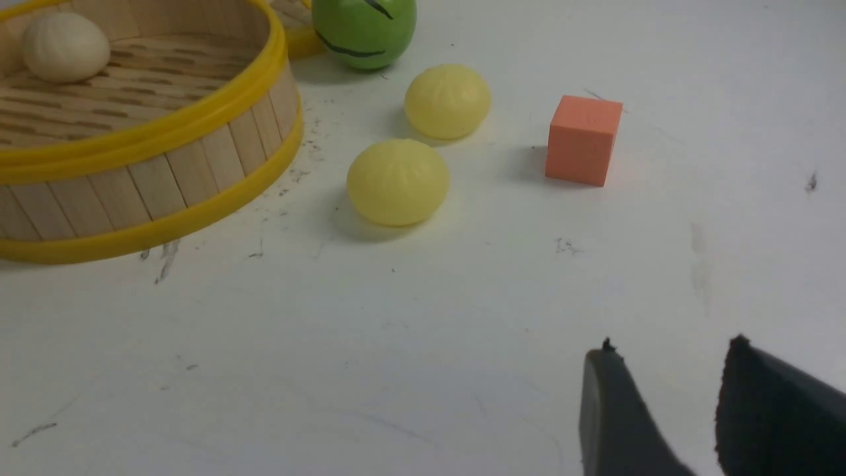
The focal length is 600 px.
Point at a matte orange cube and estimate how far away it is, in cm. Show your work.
Location: (585, 121)
Edge pixels: (574, 182), (590, 99)
Size in the image = sqrt((590 - 574)**2 + (182 - 99)**2) = 85 px
Real size ~ 4.7 cm
Distance = focal length * real size / size in the image = 600 * 4.7 / 85 = 33.2 cm
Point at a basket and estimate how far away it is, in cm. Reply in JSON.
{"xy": [142, 149], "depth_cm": 28.7}
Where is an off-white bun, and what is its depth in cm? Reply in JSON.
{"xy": [66, 47], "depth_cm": 38.6}
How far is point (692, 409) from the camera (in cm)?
23.6
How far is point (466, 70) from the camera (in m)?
0.38
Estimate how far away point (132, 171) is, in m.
0.29
